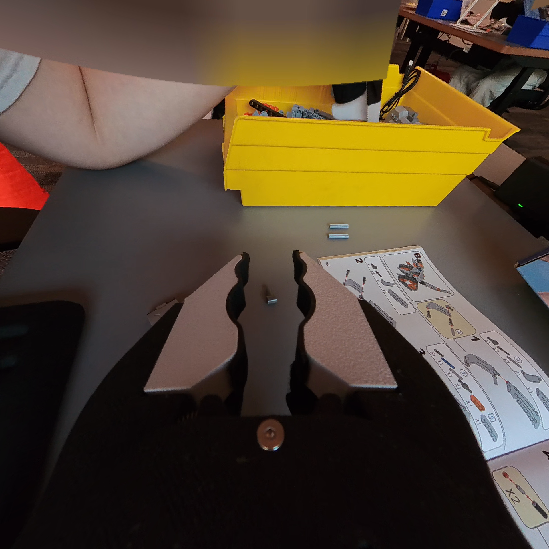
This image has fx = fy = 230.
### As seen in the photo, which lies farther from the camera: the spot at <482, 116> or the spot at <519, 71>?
spot at <519, 71>

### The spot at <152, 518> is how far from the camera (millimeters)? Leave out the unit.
40

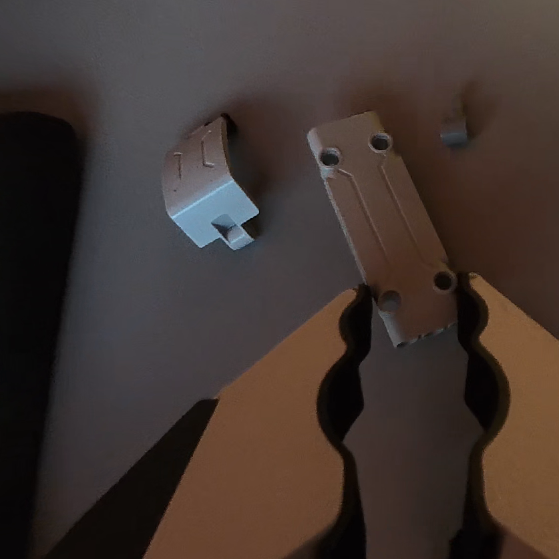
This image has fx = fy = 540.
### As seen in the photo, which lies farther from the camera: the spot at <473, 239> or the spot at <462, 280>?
spot at <473, 239>

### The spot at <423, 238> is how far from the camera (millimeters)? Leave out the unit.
151

